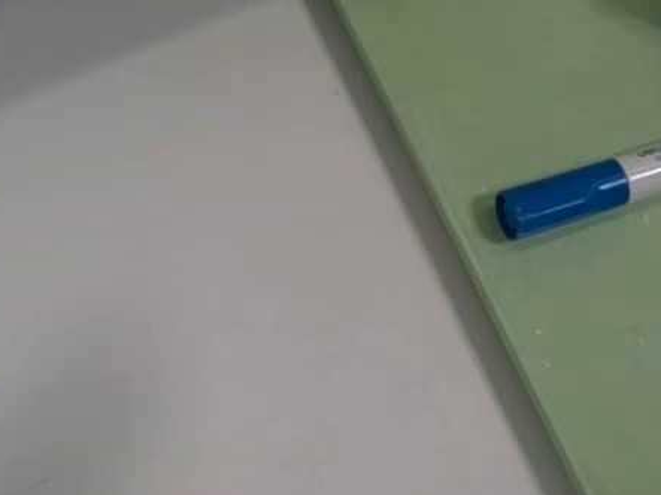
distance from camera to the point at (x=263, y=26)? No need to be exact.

34 centimetres

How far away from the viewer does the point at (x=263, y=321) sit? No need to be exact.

30 centimetres

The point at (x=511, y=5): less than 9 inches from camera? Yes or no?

no

